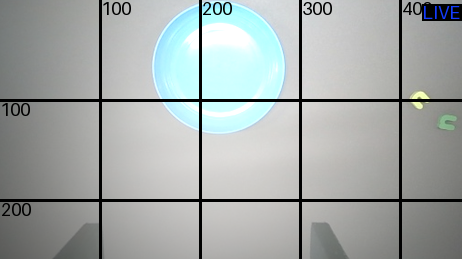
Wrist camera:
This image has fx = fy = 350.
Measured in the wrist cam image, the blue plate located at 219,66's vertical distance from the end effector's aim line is 7.6 centimetres up.
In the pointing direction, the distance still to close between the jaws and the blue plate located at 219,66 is 38.6 centimetres.
